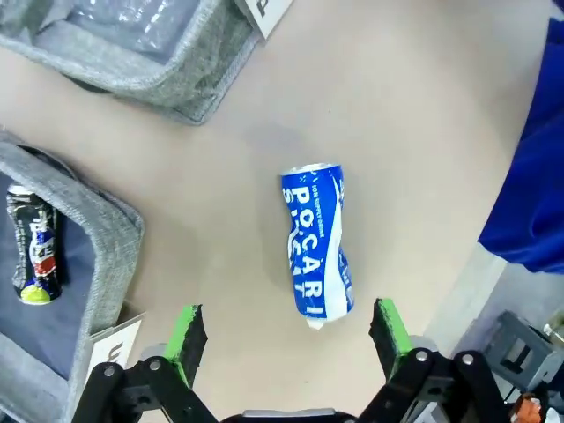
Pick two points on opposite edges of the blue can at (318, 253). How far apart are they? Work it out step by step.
Real span ≈ 12.6 cm
Opposite edges: (310, 165), (325, 321)
Span in pixels = √((325 - 310)² + (321 - 165)²) = 157 px
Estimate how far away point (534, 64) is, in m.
0.283
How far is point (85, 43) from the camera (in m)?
0.218
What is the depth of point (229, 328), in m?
0.299
